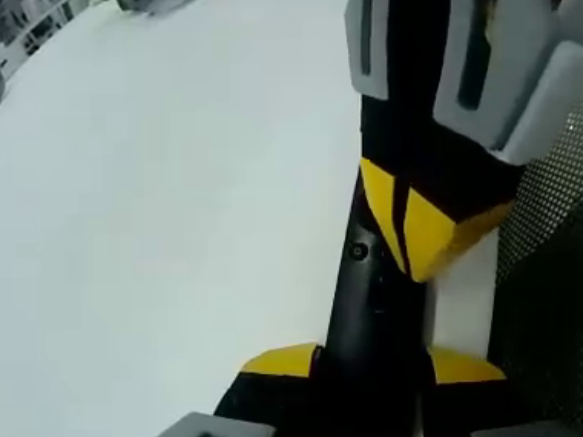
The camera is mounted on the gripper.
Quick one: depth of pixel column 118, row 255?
It's roughly 7.0 inches from the lens.

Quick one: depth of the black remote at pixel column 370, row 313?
It's roughly 4.7 inches from the lens.

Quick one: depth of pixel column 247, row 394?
It's roughly 3.1 inches from the lens.

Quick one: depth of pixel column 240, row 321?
It's roughly 5.6 inches from the lens.

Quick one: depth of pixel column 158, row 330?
It's roughly 5.9 inches from the lens.

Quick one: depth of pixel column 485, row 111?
It's roughly 2.2 inches from the lens.

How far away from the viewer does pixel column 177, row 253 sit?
Roughly 6.7 inches from the viewpoint.

